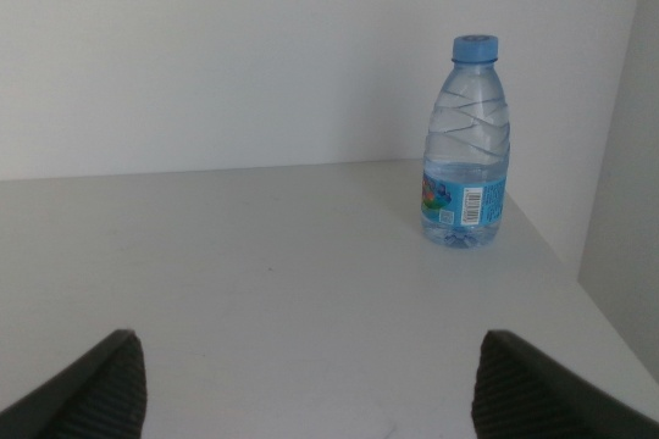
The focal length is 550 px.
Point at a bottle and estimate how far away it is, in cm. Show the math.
Position in the image: (469, 146)
Edges: (458, 246), (477, 36)
Size in pixels = √((477 − 458)² + (246 − 36)²) = 211 px
True size ≈ 16.4 cm
Depth = focal length × true size ÷ size in pixels = 550 × 16.4 ÷ 211 = 42.7 cm
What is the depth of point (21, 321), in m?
0.412
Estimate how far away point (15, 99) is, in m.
0.608
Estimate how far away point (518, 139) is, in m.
0.617
